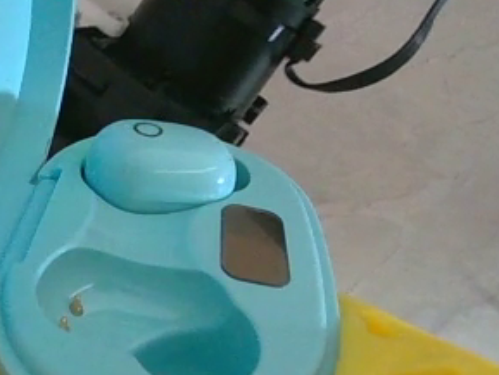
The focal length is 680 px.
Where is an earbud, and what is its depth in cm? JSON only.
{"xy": [145, 166], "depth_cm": 8.9}
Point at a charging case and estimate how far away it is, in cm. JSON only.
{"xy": [164, 343], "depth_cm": 7.5}
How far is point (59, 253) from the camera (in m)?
0.08
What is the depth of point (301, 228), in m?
0.09
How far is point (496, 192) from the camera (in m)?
0.47
